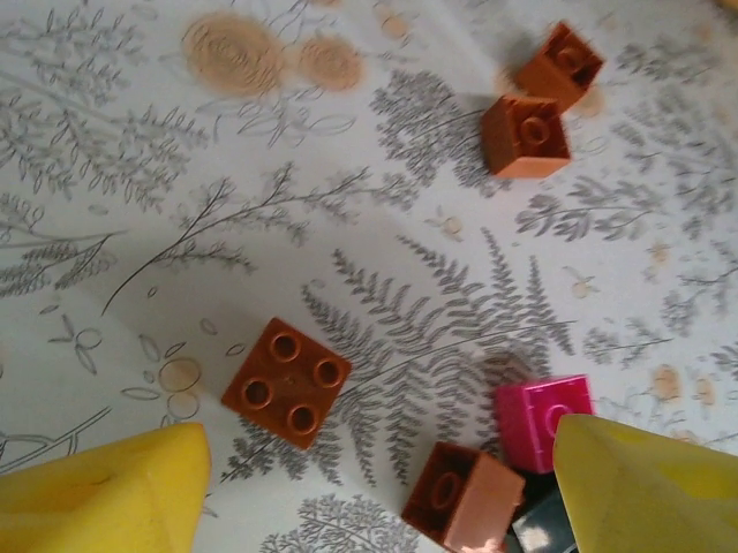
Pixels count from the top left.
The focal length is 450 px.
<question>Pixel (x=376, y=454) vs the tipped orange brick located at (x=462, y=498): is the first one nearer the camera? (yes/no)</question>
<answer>No.</answer>
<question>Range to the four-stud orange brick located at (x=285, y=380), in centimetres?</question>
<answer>14</answer>
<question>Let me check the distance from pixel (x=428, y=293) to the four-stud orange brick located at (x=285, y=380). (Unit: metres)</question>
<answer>0.07</answer>
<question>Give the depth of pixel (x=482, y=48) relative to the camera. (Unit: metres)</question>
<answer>0.23</answer>
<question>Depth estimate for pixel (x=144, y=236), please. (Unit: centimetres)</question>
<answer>16</answer>
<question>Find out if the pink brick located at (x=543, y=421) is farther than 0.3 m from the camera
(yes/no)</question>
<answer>No.</answer>
